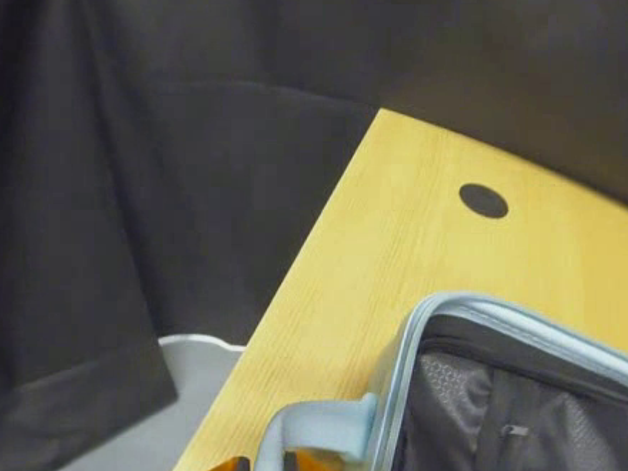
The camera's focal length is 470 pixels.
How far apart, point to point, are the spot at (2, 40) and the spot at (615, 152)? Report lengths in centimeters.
73
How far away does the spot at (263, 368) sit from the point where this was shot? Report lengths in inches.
9
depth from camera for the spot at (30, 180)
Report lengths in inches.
21
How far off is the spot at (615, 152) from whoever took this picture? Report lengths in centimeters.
44
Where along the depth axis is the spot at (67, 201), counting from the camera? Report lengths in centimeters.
58
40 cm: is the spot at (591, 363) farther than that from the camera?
nope
